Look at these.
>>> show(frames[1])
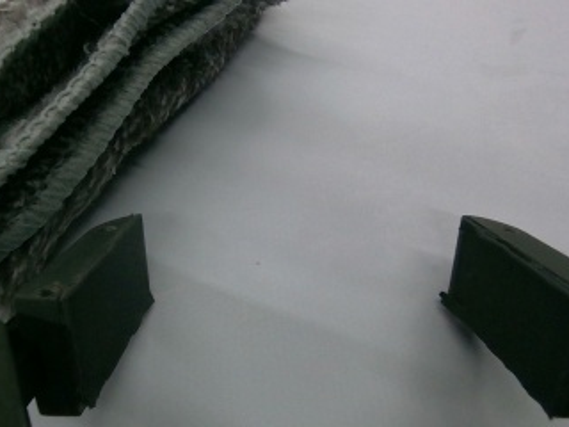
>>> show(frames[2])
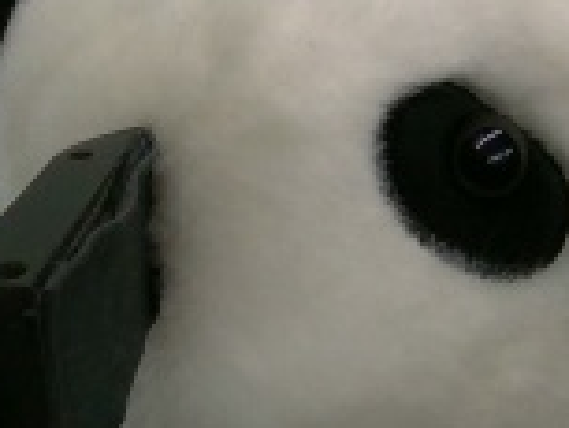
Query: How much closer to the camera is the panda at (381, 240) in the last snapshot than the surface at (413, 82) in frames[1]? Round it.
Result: 0.03 m
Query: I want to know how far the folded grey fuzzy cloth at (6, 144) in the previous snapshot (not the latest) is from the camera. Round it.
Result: approx. 0.07 m
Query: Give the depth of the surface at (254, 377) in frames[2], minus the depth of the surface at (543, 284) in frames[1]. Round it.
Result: 0.05 m
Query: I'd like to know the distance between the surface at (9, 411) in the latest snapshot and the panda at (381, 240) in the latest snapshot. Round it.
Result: approx. 0.05 m
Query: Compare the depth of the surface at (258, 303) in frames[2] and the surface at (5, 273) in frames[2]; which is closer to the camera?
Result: the surface at (5, 273) in frames[2]
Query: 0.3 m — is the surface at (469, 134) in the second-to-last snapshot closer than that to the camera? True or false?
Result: true
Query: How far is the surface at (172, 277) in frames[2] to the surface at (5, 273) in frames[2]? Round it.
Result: approx. 0.04 m
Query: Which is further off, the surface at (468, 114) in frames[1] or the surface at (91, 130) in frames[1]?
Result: the surface at (468, 114) in frames[1]
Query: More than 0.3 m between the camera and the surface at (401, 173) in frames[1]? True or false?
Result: false
